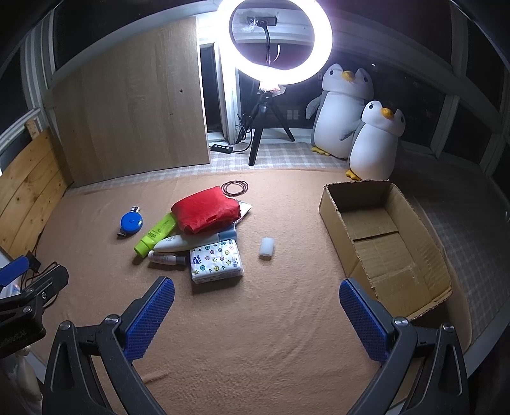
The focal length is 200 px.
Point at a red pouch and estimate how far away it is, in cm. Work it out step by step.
Pixel: (207, 209)
Edge pixels: (178, 223), (236, 201)
Apparent size = √((236 − 178)² + (223 − 201)²) = 62 px
Real size ≈ 10.3 cm
Distance from the camera = focal length × real size ÷ apparent size = 200 × 10.3 ÷ 62 = 33.2 cm
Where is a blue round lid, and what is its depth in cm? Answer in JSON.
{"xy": [131, 221], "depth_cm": 34.9}
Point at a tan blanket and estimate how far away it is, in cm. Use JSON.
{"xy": [268, 340], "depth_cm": 22.7}
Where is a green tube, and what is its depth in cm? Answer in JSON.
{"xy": [167, 223], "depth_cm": 34.9}
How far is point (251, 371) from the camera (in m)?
0.199
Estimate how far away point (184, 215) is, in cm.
31.2
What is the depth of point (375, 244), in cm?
31.1
